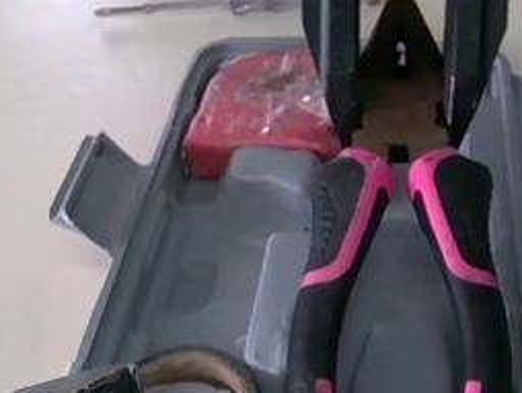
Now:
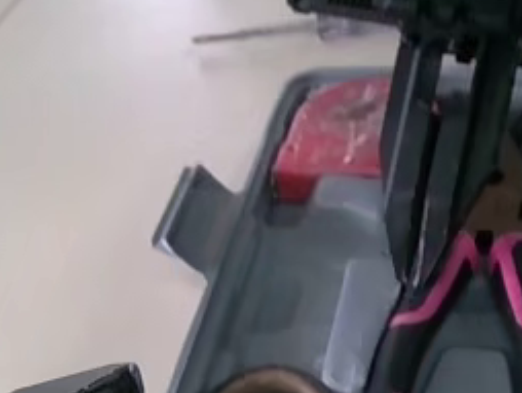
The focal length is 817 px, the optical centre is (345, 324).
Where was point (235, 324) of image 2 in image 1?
[145, 304]
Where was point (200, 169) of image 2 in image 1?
[103, 138]
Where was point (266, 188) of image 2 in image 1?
[176, 161]
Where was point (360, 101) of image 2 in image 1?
[277, 72]
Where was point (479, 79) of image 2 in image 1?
moved
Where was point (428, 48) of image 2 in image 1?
moved
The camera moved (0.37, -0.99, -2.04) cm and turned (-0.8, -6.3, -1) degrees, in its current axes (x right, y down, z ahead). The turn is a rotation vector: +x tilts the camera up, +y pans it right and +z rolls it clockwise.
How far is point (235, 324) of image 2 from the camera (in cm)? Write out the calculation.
Match in image 1: (145, 304)
Lens distortion: small
Without the rotation = (145, 304) rotated by (0.8, 6.3, 1) degrees = (238, 290)
Disparity in y = 290 - 324 = -34 px
Pixels from centre = 290 - 324 = -34 px
Depth = (focal length · move down - pixels from centre · move ahead) / disparity = (817 · (-0.99) - (-34) · (-2.04)) / (-34) = (-808.83 - 69.36) / (-34) = -878.19 / (-34) = 25.8 cm
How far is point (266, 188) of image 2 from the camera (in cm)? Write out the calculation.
Match in image 1: (176, 161)
Lens distortion: small
Without the rotation = (176, 161) rotated by (0.8, 6.3, 1) degrees = (271, 150)
Disparity in y = 150 - 188 = -38 px
Pixels from centre = 150 - 324 = -174 px
Depth = (focal length · move down - pixels from centre · move ahead) / disparity = (817 · (-0.99) - (-174) · (-2.04)) / (-38) = (-808.83 - 354.96) / (-38) = -1163.79 / (-38) = 30.6 cm
